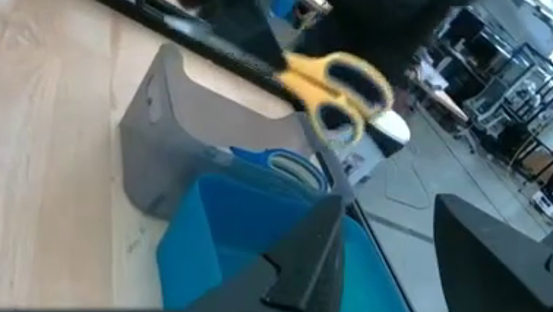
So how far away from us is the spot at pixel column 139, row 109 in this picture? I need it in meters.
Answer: Approximately 0.417 m.
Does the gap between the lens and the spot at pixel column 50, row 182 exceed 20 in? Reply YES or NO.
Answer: NO
